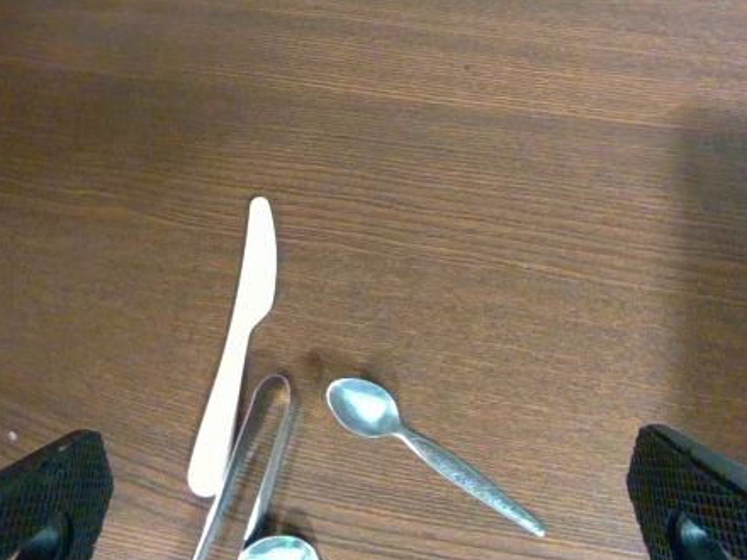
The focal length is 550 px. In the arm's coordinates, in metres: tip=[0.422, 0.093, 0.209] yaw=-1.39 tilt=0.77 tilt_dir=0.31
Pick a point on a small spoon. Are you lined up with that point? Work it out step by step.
Small spoon: at (413, 440)
Going straight down, the gripper lands at: (421, 441)
Error right in the picture ~ -0.004 m
Error up in the picture ~ 0.001 m
Picture right, in the arm's axes = (cos(yaw), sin(yaw)) = (cos(-1.39), sin(-1.39)) = (0.180, -0.984)
Picture up, in the arm's axes = (-sin(yaw), cos(yaw)) = (0.984, 0.180)
Move = error right * picture right + error up * picture up = -0.004 * (0.180, -0.984) + 0.001 * (0.984, 0.180) = (0.000, 0.004) m
Goal = tip + move = (0.422, 0.093) + (0.000, 0.004) = (0.422, 0.097) m
Length of the move = sqrt(0.000**2 + 0.004**2) = 0.004 m
Lined up (within 0.02 m)? 0.004 < 0.02, so yes
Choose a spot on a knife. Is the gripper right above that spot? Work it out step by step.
Knife: at (236, 347)
Going straight down, the gripper lands at: (421, 441)
Error right in the picture ~ -0.109 m
Error up in the picture ~ 0.054 m
Picture right, in the arm's axes = (cos(yaw), sin(yaw)) = (cos(-1.39), sin(-1.39)) = (0.180, -0.984)
Picture up, in the arm's axes = (-sin(yaw), cos(yaw)) = (0.984, 0.180)
Move = error right * picture right + error up * picture up = -0.109 * (0.180, -0.984) + 0.054 * (0.984, 0.180) = (0.034, 0.117) m
Goal = tip + move = (0.422, 0.093) + (0.034, 0.117) = (0.456, 0.210) m
Length of the move = sqrt(0.034**2 + 0.117**2) = 0.122 m
Lined up (within 0.02 m)? 0.122 >= 0.02, so no
